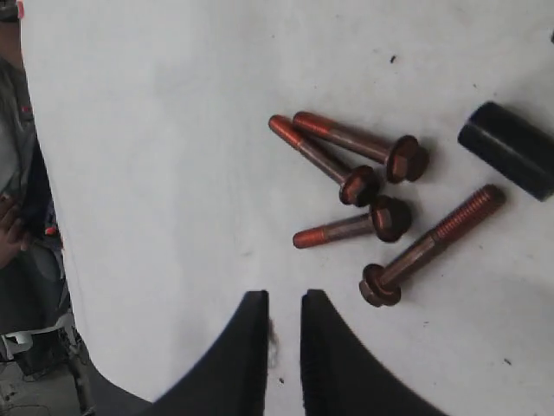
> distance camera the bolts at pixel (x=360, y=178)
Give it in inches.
It's 7.2 in away.
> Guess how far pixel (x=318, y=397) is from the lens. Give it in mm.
Depth: 80 mm.
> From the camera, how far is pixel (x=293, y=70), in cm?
That's 22.3 cm.
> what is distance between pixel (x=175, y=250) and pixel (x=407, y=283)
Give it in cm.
Around 21.1 cm.
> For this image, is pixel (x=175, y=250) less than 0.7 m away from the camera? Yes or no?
yes
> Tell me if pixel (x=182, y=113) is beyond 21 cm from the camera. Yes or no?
yes
